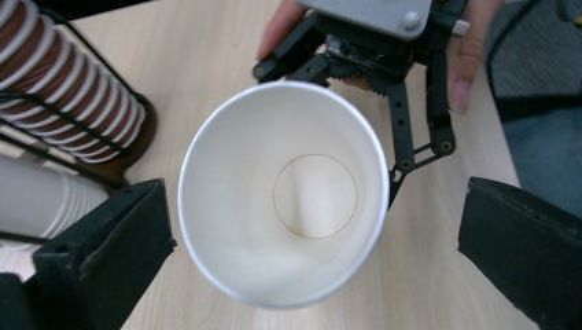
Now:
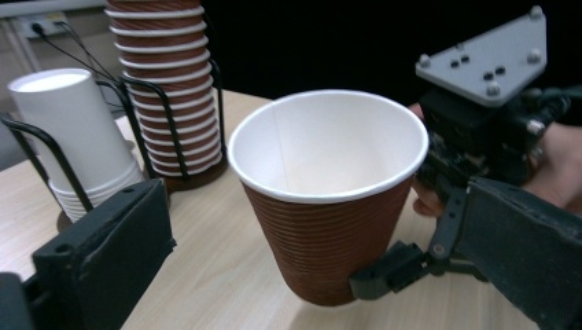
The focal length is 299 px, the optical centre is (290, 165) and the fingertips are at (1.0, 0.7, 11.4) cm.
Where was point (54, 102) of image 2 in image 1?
out of view
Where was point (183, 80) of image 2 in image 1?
[35, 63]
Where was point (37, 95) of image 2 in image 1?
out of view
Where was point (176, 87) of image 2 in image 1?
[35, 76]
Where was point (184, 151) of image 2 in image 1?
[104, 132]
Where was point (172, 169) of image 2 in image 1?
[107, 153]
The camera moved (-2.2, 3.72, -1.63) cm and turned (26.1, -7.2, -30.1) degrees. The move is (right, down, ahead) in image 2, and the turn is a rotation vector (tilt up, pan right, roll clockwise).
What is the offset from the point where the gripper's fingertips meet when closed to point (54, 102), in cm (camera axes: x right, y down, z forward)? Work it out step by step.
Same point in image 1: out of view, so can't triangulate
Depth by eye ≈ 22.0 cm
Right of the camera ≈ -17.6 cm
Down from the camera ≈ -4.7 cm
From the fingertips = (right, down, depth) - fingertips = (-17.6, -4.7, 22.0) - (1.0, 0.7, 11.4) = (-18.6, -5.4, 10.6) cm
If I closed now, would that point be between the fingertips? no
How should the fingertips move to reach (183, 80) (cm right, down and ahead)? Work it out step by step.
Same point in image 1: (35, 63)
Lens distortion: small
With the camera's turn undone = (35, 63) rotated by (-26.1, 7.2, 30.1) degrees = (153, 116)
Disparity in y = 116 - 80 = 36 px
Pixels from centre = 116 - 165 = -49 px
Depth = (focal length × move down - pixels from centre × move ahead) / disparity = (299 × 3.72 - (-49) × (-1.63)) / 36 = (1112.28 - 79.87) / 36 = 1032.41 / 36 = 28.7 cm
Right of the camera ≈ -10.4 cm
Down from the camera ≈ -8.2 cm
From the fingertips = (right, down, depth) - fingertips = (-10.4, -8.2, 28.7) - (1.0, 0.7, 11.4) = (-11.4, -8.9, 17.3) cm
If I closed now, would that point be between the fingertips? no
